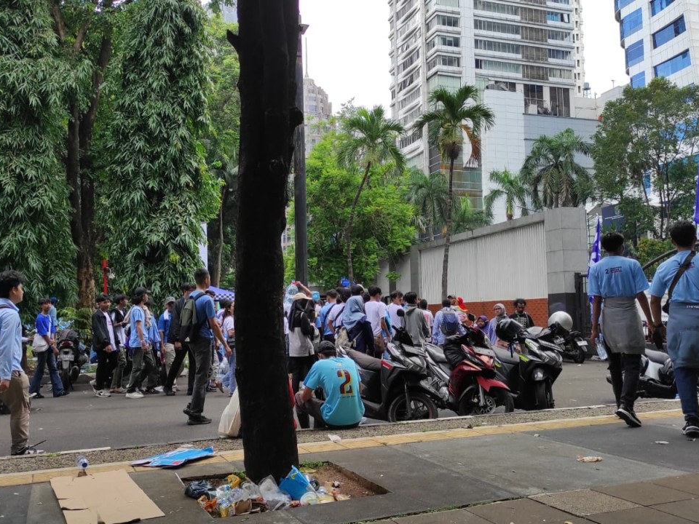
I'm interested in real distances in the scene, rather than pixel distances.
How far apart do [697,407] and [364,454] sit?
314 cm

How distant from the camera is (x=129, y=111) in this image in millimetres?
21709

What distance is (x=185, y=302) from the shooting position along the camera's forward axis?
366 inches

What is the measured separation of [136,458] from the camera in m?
6.18

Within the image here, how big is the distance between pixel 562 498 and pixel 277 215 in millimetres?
2693

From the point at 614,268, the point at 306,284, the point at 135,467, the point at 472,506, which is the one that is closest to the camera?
the point at 472,506

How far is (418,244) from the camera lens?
29.3 meters

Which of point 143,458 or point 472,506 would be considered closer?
point 472,506

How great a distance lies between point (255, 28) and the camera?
4843 millimetres

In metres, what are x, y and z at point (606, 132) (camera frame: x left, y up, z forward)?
(-14.91, 7.55, 40.08)

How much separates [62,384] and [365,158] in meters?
19.5

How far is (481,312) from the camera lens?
24.1 meters

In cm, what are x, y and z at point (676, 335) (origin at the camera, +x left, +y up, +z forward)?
(-305, -69, 643)

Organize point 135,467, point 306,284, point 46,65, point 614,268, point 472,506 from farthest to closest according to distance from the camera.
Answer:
point 46,65
point 306,284
point 614,268
point 135,467
point 472,506

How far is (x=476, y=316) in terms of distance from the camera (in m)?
23.6

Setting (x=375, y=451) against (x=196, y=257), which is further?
(x=196, y=257)

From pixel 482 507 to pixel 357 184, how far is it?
35353 millimetres

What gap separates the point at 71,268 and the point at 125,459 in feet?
53.8

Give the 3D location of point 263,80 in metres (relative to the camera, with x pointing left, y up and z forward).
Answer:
(0.58, 1.24, 4.71)

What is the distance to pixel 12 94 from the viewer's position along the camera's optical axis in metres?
19.2

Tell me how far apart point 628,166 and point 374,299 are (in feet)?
104

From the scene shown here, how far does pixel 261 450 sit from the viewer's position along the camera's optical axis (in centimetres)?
484

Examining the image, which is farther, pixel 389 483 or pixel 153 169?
pixel 153 169
